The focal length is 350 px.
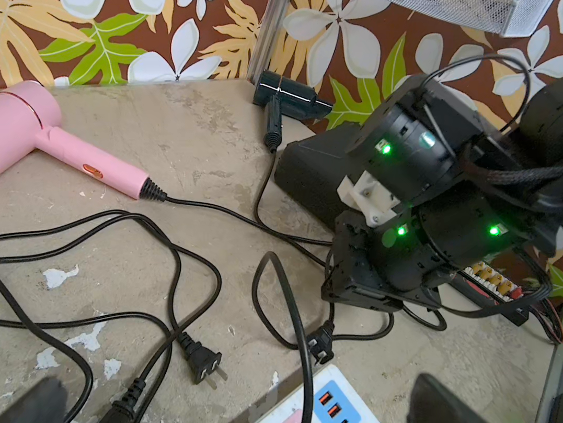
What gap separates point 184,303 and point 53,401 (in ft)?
0.856

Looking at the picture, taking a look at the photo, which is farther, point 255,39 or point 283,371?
point 255,39

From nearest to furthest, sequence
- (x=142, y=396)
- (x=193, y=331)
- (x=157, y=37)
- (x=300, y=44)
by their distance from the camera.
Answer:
(x=142, y=396) → (x=193, y=331) → (x=157, y=37) → (x=300, y=44)

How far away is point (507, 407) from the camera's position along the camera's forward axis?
0.417 m

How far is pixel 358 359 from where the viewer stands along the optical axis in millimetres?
380

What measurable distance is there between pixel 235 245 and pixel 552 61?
505 millimetres

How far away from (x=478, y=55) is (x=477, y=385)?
45.3 cm

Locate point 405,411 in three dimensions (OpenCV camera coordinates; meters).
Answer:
(0.115, 0.178, 0.359)

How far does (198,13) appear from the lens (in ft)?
2.206

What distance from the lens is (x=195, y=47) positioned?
2.355ft

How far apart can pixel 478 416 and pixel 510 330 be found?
0.512 m

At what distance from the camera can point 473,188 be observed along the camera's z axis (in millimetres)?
248

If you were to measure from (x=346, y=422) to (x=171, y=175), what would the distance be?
1.106 ft

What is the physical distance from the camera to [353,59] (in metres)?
0.728

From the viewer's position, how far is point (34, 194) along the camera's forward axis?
356 mm

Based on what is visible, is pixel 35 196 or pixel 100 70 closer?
pixel 35 196

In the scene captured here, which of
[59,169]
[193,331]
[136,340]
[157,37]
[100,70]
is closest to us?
[136,340]

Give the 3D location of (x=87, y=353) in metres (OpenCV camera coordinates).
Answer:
(-0.159, 0.108, 0.272)

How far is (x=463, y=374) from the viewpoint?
42.4 cm

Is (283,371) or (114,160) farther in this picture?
(114,160)

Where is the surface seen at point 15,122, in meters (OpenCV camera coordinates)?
(-0.288, -0.090, 0.345)

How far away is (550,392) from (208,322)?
408 mm

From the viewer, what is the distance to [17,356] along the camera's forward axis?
250mm
